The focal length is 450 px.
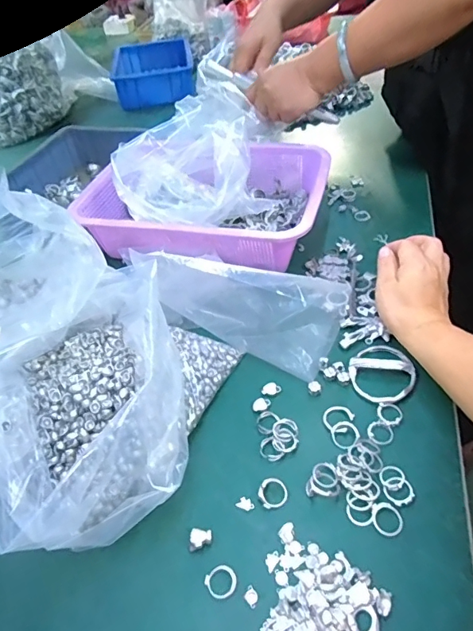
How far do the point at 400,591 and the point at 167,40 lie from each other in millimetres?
1224

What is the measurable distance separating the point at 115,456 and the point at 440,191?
2.014ft

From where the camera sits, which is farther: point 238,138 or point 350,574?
point 238,138

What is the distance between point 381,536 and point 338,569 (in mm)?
40

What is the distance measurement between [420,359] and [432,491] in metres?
0.114

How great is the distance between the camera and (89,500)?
31.7 centimetres

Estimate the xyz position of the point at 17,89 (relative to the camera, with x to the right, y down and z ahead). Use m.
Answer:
(-0.415, -0.427, 0.851)

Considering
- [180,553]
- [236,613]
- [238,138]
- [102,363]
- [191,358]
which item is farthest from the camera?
[238,138]

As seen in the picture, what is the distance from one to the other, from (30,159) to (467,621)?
0.766 meters

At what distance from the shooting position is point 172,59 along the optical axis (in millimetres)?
1127

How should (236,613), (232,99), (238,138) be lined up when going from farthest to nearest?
1. (232,99)
2. (238,138)
3. (236,613)

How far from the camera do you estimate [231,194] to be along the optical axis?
521mm

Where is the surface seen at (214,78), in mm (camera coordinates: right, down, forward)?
(-34, -359, 680)

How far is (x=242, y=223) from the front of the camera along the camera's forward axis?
23.40 inches

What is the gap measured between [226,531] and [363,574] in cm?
10.1

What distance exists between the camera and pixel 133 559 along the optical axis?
33.7 centimetres

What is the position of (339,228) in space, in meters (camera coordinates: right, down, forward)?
(0.137, -0.116, 0.601)

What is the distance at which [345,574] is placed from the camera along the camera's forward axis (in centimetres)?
31.0

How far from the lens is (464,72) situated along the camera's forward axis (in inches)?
23.08

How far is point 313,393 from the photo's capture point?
41.9cm

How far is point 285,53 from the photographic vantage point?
0.994m

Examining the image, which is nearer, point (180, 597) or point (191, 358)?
point (180, 597)

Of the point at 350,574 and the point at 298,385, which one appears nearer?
the point at 350,574
